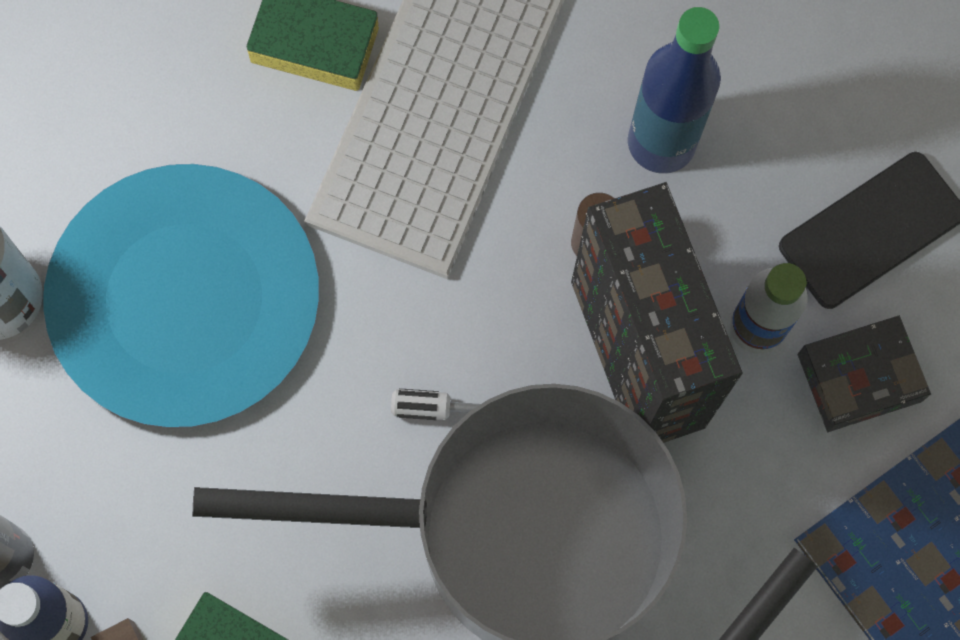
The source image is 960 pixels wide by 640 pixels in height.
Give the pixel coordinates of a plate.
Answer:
(181, 295)

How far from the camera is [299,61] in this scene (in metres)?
1.48

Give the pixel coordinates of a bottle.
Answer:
[769,308]

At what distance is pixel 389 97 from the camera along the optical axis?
1486mm

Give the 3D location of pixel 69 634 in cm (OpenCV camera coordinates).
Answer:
(-31.5, 24.1, 133.0)

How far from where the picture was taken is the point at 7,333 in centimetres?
142.5

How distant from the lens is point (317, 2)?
1492 millimetres

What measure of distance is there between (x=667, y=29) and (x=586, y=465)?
0.40 m

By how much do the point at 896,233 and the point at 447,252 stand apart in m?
0.38

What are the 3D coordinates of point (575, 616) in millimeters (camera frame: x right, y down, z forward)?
(76, 236, 1383)

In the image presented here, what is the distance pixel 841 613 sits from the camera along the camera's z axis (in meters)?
1.39

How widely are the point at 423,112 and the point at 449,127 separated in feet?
0.08

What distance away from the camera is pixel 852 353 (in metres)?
1.42

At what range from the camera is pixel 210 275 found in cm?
145.5

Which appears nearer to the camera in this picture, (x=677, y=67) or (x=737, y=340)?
(x=677, y=67)

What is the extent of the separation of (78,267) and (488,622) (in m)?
0.45

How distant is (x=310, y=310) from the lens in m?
1.43

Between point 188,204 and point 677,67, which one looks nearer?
point 677,67
